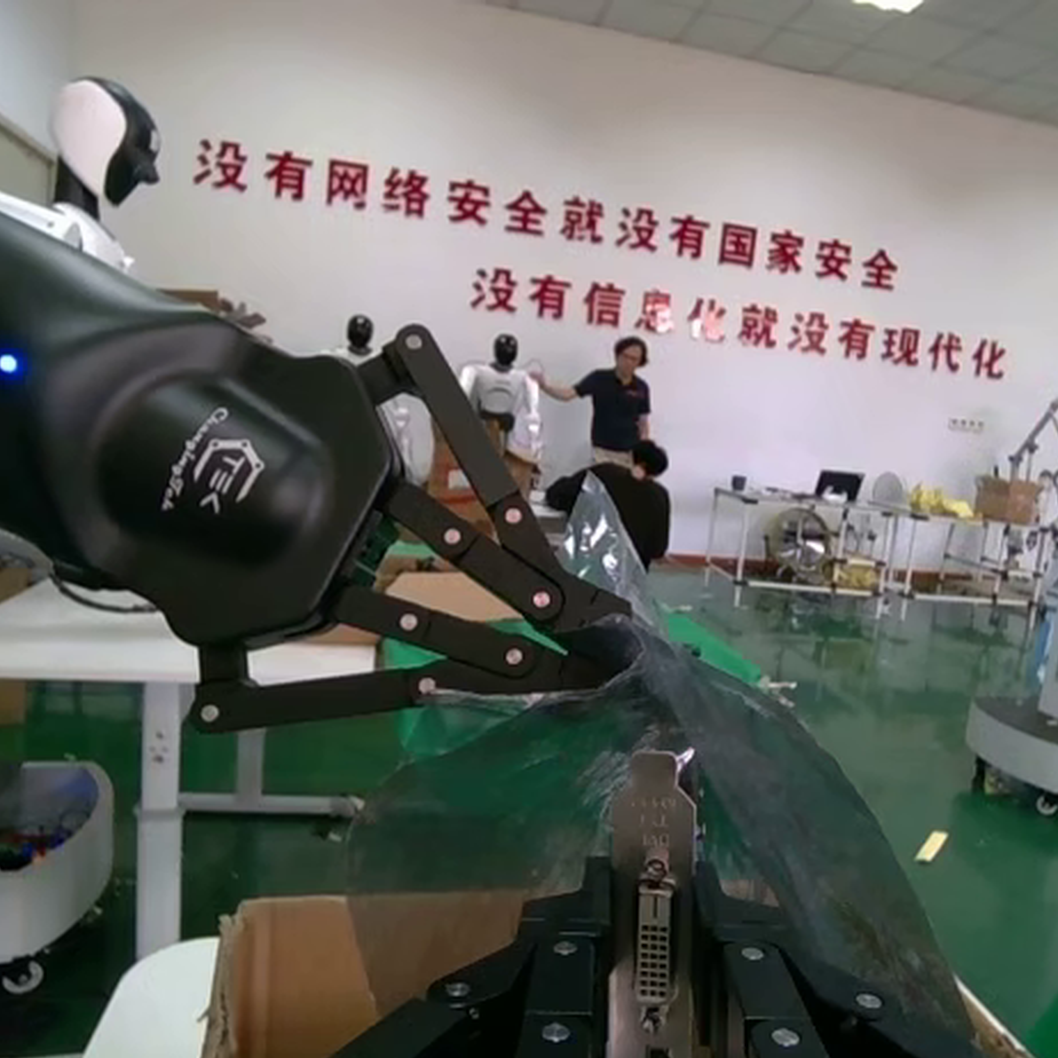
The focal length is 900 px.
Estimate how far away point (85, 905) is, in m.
1.695
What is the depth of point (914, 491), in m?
5.833
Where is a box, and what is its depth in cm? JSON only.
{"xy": [1011, 502], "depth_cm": 544.6}
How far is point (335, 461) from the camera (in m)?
0.212
